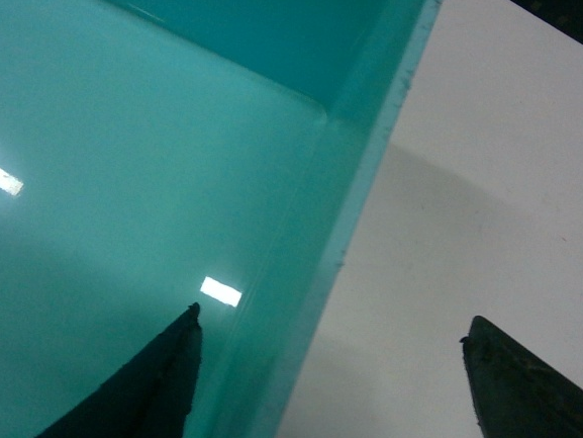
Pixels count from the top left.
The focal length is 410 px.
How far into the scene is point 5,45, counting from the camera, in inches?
6.8 in
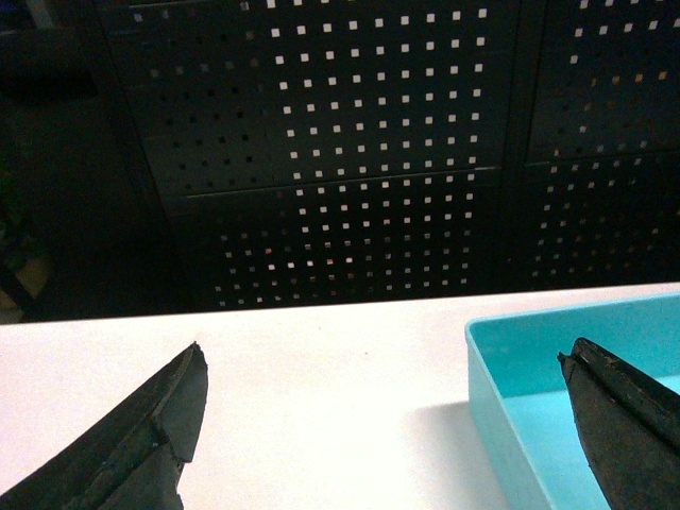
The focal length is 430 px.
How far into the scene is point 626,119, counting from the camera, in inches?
27.3 in
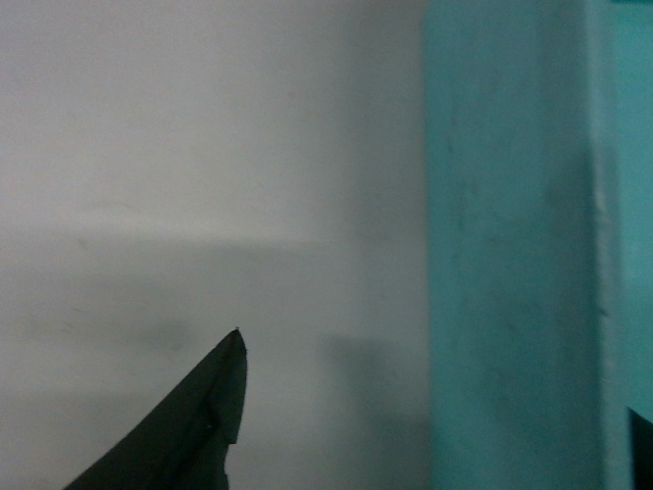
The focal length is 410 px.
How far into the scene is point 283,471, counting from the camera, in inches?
5.2 in
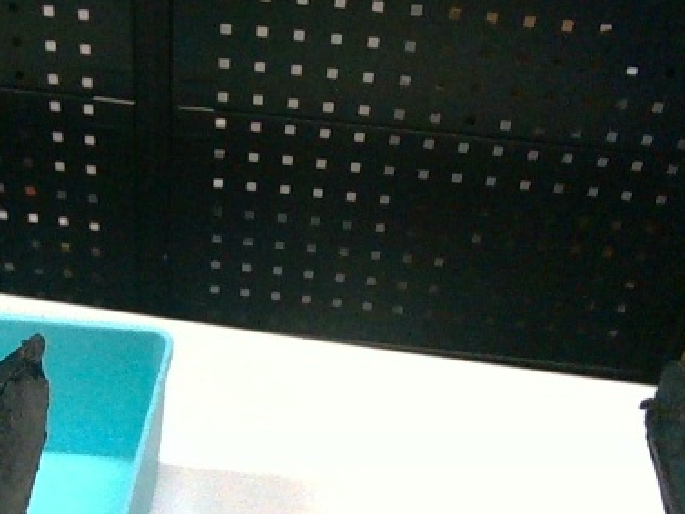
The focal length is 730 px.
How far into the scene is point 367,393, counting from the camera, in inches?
20.2 in
